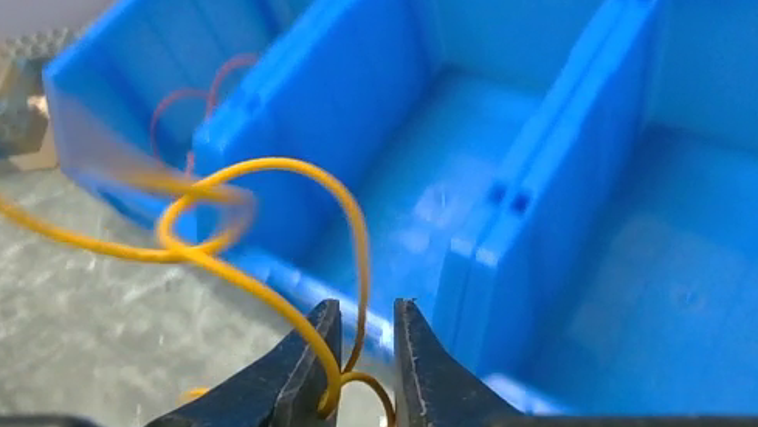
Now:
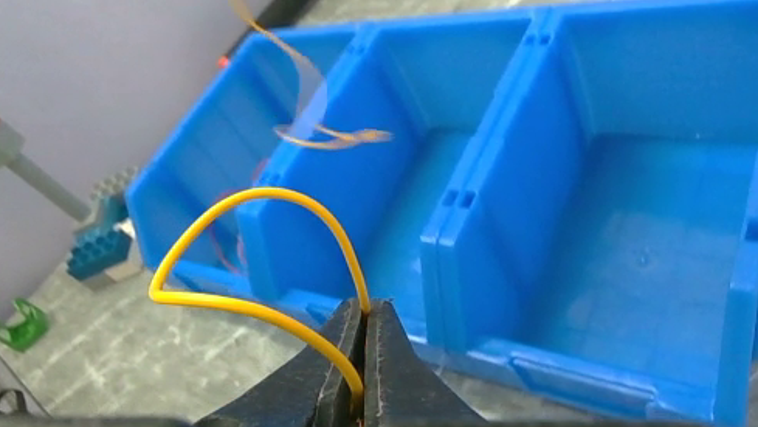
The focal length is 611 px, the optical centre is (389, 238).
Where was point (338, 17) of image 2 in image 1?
out of view
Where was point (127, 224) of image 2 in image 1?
[44, 103]
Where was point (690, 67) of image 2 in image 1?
out of view
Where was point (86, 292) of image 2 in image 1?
out of view
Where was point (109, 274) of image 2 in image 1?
[14, 161]
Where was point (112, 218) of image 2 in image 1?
[26, 89]
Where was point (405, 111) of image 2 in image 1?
[423, 38]
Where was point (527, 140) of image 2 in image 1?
[597, 128]
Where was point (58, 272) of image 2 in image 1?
out of view
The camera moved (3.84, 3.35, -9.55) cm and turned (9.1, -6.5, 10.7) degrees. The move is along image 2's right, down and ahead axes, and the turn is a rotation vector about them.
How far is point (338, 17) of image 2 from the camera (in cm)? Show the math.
In image 1: out of view, so can't triangulate
Depth ≈ 77.5 cm
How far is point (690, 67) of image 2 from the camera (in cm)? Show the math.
In image 1: out of view, so can't triangulate
Depth ≈ 38.9 cm
